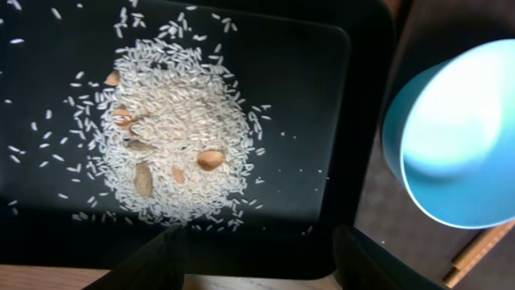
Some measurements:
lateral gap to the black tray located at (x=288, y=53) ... 2.1 centimeters right
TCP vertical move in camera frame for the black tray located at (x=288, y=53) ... Up
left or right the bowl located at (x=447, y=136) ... Right
